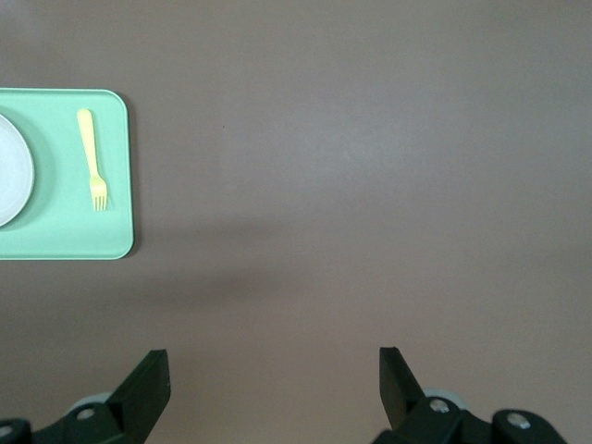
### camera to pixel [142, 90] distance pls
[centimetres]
55 cm

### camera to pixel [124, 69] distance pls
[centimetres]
55 cm

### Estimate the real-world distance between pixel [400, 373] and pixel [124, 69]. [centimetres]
60 cm

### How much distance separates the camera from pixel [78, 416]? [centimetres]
10 cm

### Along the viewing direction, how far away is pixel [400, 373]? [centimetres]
12 cm

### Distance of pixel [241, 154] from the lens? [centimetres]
57 cm

